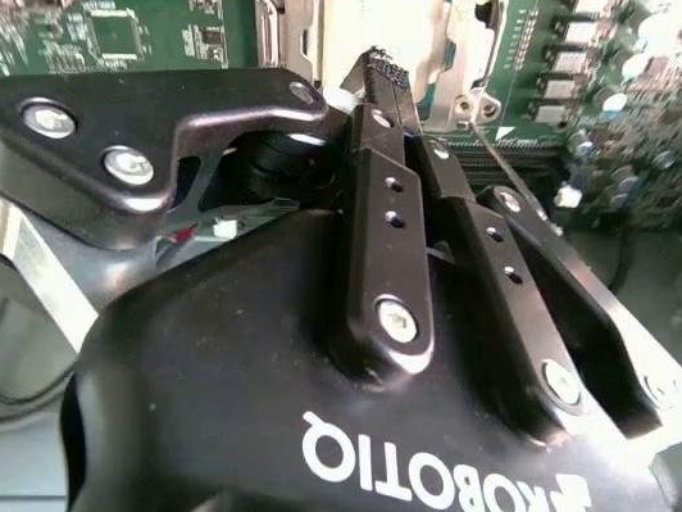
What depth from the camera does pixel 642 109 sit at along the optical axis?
8.08 inches

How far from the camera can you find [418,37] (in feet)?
0.561

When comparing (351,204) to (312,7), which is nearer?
(351,204)

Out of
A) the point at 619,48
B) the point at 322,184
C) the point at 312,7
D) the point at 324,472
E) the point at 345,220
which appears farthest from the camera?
the point at 619,48

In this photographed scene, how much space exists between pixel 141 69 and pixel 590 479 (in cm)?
18.5

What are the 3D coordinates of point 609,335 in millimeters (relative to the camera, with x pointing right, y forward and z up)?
(45, 88, -13)

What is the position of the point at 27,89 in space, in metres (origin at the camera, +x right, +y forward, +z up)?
(-0.043, 0.067, 0.023)

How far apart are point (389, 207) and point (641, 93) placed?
0.171m

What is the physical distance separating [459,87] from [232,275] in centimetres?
14.0

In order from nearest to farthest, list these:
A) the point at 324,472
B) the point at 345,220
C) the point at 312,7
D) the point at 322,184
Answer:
1. the point at 324,472
2. the point at 345,220
3. the point at 322,184
4. the point at 312,7

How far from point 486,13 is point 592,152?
8.2cm

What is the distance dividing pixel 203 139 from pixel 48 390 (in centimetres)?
13.1

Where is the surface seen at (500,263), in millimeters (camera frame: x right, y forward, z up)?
(25, 82, -1)

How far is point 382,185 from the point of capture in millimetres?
85

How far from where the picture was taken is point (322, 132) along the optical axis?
0.105 m

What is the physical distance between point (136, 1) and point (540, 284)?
0.156 m

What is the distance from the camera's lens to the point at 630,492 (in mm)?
67

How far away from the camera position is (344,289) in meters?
0.065

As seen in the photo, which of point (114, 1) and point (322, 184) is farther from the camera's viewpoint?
point (114, 1)

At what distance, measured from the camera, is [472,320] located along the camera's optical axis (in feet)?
0.256

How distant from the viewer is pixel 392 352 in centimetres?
5.9

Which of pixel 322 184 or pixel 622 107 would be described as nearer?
pixel 322 184

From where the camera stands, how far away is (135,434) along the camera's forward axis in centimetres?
4.7
